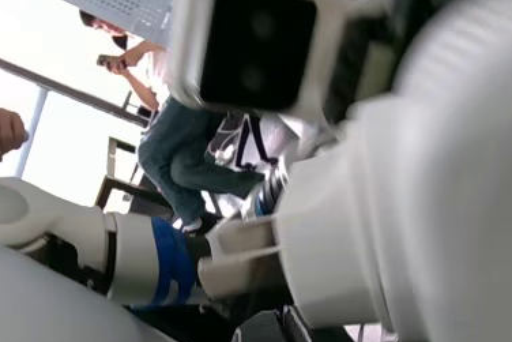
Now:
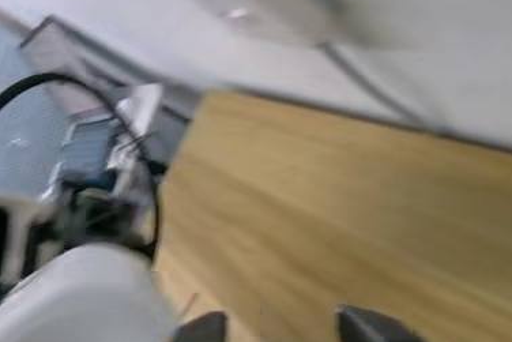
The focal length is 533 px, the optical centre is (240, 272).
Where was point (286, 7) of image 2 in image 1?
out of view
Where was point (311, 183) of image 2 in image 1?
out of view
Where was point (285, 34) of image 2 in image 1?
out of view
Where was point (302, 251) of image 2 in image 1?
out of view
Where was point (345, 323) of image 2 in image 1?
on the gripper
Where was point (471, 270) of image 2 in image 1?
out of view
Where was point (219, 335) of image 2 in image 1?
on the gripper
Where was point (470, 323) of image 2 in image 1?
out of view
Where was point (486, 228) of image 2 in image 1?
out of view
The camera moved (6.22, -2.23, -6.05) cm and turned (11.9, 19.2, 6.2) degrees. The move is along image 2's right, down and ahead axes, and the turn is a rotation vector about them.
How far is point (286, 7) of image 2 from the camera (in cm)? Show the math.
Match in image 1: out of view, so can't triangulate
Depth ≈ 28.5 cm
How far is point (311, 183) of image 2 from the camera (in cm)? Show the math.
Match in image 1: out of view, so can't triangulate
Depth ≈ 55.3 cm
